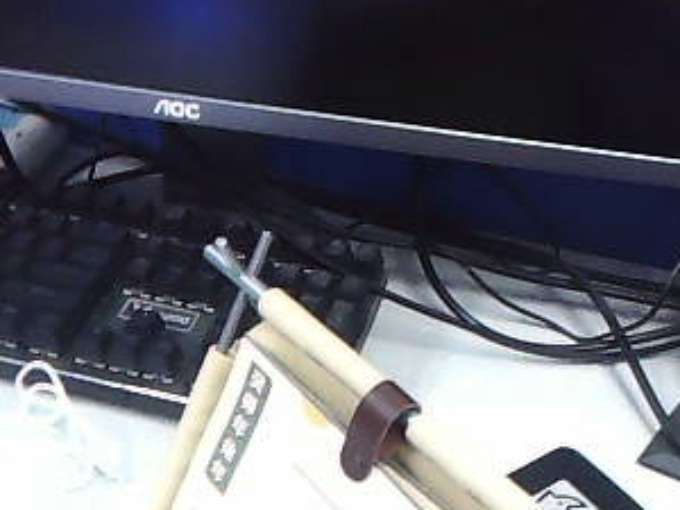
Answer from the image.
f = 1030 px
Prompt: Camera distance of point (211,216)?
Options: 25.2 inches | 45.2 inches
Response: 25.2 inches

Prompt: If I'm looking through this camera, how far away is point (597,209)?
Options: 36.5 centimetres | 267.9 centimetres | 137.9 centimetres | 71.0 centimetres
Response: 71.0 centimetres

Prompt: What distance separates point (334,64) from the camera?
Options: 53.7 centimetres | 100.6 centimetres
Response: 53.7 centimetres

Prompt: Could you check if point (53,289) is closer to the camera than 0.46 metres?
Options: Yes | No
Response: No

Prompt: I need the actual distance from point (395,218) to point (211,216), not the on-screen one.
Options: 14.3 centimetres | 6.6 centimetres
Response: 14.3 centimetres

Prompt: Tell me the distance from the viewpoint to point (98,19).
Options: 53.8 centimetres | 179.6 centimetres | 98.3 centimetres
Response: 53.8 centimetres

